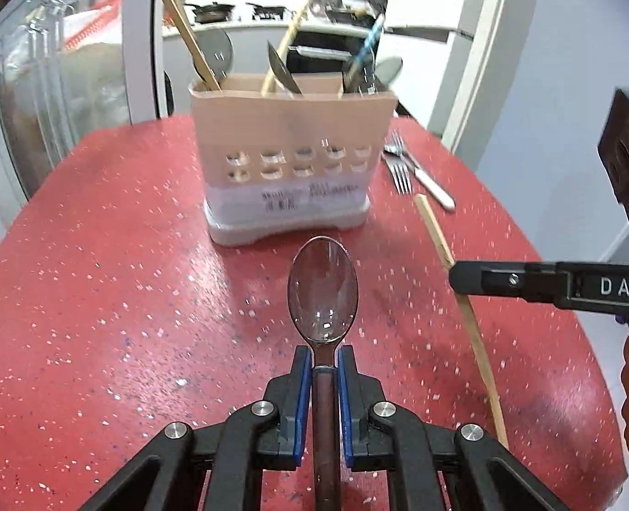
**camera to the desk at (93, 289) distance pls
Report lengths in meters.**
0.190 m, roughly.

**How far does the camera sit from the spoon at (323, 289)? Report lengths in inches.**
Depth: 5.1 in.

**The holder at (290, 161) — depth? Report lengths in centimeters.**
19.7 cm from the camera.

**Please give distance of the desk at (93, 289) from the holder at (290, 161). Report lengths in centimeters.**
They're about 19.9 cm apart.

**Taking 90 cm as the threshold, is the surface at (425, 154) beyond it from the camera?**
nope

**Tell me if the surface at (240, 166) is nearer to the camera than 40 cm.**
yep

